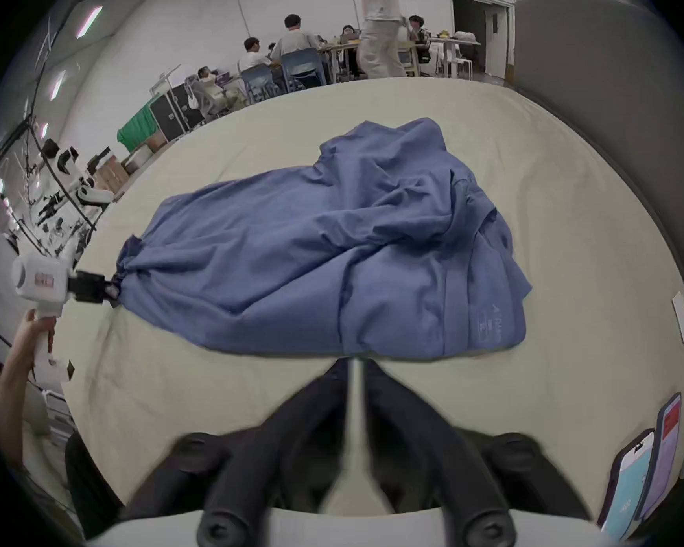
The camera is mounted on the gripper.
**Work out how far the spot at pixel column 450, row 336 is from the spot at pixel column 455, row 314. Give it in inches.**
They're about 0.7 inches apart.

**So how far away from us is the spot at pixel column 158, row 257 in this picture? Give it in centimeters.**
Close to 29.4 centimeters.

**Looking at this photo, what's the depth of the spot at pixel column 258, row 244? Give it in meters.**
Estimated at 0.240 meters.

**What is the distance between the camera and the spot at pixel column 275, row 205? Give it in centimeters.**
Maybe 29.7 centimeters.

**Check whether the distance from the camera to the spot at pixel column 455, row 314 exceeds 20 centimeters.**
no

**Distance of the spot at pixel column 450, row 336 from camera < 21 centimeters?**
yes

